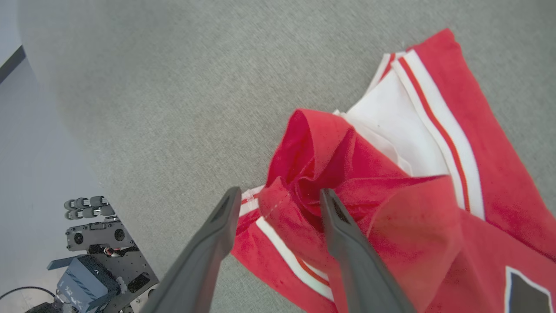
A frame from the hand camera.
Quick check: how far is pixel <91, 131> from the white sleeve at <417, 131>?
29.6 centimeters
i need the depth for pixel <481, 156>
13.9 centimeters
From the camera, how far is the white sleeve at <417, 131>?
14.6 centimeters
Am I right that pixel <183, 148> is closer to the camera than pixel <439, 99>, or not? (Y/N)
N
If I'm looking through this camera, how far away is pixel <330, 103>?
16.4 centimeters
